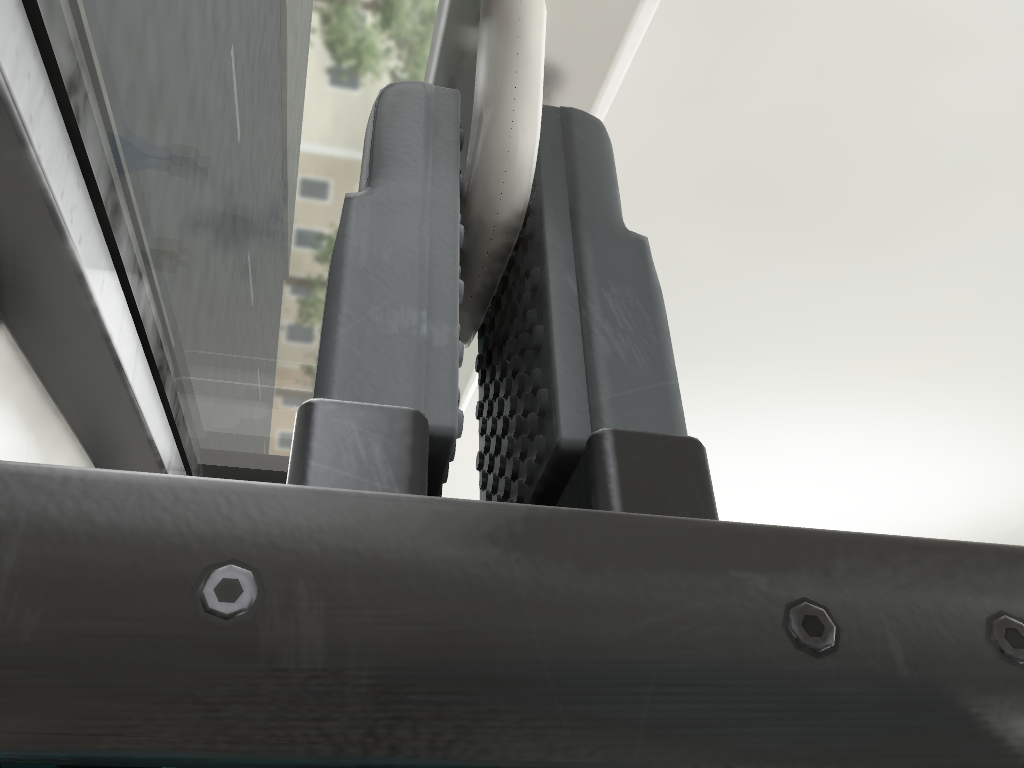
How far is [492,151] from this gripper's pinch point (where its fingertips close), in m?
0.028

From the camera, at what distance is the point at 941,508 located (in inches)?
12.84

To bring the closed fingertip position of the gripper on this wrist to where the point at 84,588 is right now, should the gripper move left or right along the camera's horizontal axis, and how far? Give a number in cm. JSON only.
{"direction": "left", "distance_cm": 2.2}

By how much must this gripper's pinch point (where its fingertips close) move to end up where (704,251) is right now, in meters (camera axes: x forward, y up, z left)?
(0.044, 0.000, -0.043)

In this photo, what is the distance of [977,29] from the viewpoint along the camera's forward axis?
0.121 meters

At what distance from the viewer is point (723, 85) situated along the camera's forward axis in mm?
132

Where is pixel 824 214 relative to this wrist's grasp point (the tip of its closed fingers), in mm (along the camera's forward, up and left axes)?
(32, 5, -61)

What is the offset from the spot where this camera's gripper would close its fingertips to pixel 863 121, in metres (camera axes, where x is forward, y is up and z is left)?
(0.010, 0.015, -0.060)

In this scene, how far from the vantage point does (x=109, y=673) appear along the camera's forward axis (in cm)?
5.7

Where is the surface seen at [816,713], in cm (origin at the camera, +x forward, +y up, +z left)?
(6.6, -2.4, -2.2)

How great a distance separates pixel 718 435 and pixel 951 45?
15.3 cm

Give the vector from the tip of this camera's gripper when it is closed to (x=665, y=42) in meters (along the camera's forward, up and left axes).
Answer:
(-0.004, 0.022, -0.027)

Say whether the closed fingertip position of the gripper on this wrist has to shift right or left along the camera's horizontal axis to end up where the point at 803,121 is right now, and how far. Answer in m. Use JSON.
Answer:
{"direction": "right", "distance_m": 0.051}

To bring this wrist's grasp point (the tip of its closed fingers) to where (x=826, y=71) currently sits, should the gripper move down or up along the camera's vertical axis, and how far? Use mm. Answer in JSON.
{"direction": "up", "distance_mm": 19}

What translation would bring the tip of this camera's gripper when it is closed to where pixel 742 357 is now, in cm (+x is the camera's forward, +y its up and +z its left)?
(8.7, -1.9, -6.1)

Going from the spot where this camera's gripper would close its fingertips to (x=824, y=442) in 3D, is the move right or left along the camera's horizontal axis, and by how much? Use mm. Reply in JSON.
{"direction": "right", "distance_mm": 98}

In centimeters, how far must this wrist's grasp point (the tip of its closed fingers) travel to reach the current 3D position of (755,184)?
5.4

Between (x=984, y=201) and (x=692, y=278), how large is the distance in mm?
53

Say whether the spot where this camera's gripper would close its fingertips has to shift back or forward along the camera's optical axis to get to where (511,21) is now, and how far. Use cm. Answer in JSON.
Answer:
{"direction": "back", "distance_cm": 2.5}

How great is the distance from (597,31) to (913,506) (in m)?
0.265
